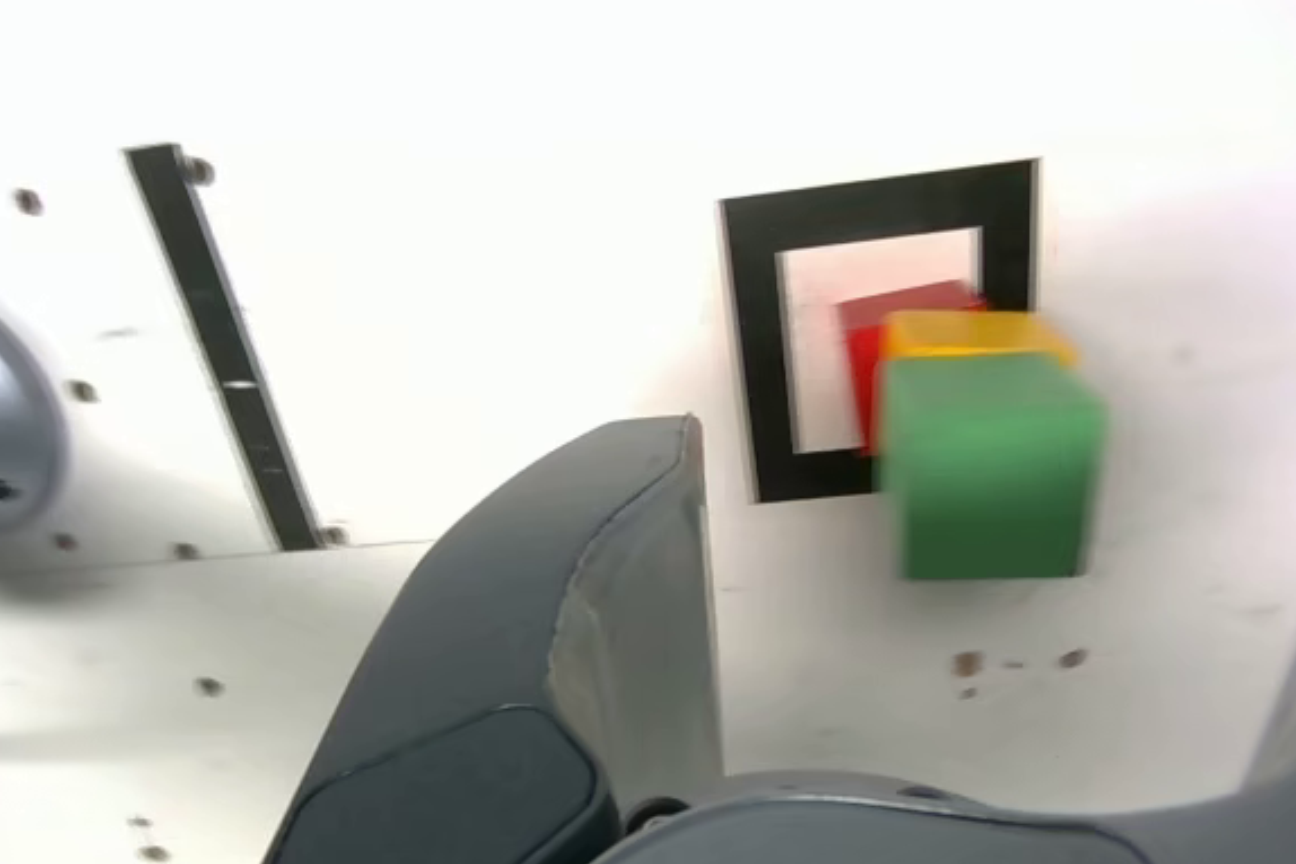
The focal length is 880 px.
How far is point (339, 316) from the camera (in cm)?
30.4
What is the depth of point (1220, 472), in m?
0.302
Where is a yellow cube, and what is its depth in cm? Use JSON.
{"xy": [915, 334], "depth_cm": 23.6}
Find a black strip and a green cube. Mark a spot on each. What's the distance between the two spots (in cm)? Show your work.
Black strip: at (172, 206), depth ≈ 29.2 cm
Green cube: at (992, 436), depth ≈ 18.3 cm
Offset across the image ≈ 25.1 cm
Depth offset = 29.2 - 18.3 = 10.9 cm
Total distance = sqrt(offset across the image^2 + depth offset^2) = sqrt(25.1^2 + 10.9^2) = 27.4 cm
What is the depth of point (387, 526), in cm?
33.8
